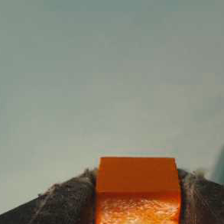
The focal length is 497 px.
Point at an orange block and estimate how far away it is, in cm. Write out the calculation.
Location: (138, 218)
Edge pixels: (96, 208), (179, 209)
Apparent span = sqrt((179 - 96)**2 + (209 - 208)**2) = 83 px
Actual span ~ 2.2 cm
Depth = focal length * actual span / apparent span = 497 * 2.2 / 83 = 13.2 cm
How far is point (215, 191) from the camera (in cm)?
12.3
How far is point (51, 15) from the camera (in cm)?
34.3
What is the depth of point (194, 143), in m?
0.374
